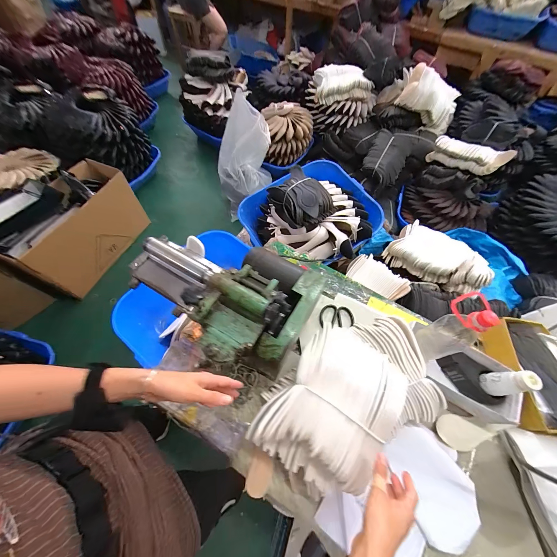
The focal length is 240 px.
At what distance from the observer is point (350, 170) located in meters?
1.884

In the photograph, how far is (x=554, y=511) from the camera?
0.486m

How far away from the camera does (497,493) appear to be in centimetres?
55.0

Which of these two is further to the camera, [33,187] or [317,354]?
[33,187]

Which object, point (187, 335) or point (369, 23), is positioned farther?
point (369, 23)

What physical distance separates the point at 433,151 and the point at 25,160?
2726 millimetres

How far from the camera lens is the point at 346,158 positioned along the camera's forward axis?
6.104ft

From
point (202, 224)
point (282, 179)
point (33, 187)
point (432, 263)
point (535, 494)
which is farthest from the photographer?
point (202, 224)

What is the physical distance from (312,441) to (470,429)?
483 millimetres

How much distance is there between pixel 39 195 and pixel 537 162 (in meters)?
3.151

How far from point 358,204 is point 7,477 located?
3.962 ft

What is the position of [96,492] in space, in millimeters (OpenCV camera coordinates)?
(-259, 304, 334)

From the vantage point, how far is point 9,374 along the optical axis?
11.55 inches

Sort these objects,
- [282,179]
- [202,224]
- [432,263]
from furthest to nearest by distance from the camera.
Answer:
[202,224], [282,179], [432,263]

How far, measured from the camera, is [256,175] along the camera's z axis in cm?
167.5

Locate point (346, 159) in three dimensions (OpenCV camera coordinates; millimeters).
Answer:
(540, -941, 1861)

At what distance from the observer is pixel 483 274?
0.910 m

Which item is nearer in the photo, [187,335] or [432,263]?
[187,335]

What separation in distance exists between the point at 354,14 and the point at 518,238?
215.6 centimetres

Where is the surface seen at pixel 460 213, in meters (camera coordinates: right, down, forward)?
(1.174, -0.422, 1.522)

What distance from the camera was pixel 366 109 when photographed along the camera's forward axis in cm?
178.2

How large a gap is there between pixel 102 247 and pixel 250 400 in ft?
5.023

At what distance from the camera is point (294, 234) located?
1.023 meters
